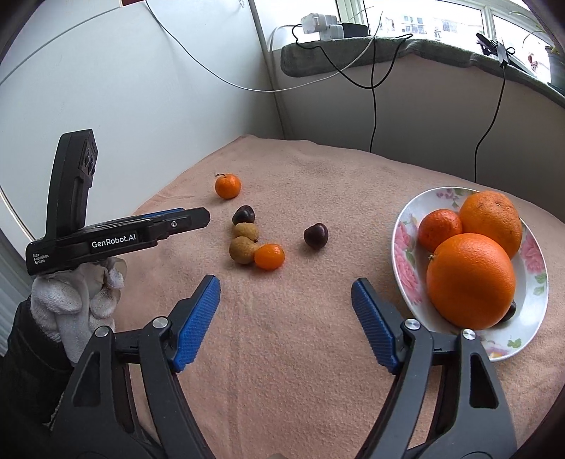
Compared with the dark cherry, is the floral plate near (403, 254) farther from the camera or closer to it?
closer
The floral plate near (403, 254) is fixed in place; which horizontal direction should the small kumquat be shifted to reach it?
right
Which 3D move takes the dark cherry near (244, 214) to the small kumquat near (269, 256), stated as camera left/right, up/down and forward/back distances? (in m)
right: 0.032, down: 0.039, back: 0.049
